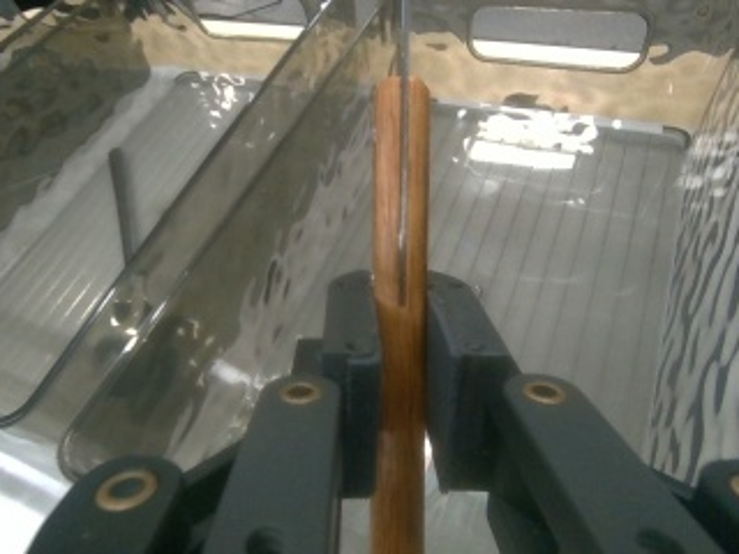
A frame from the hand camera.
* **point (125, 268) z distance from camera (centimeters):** 16.1
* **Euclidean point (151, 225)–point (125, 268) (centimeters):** 12.6
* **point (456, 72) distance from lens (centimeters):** 28.6
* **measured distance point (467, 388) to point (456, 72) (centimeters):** 25.3
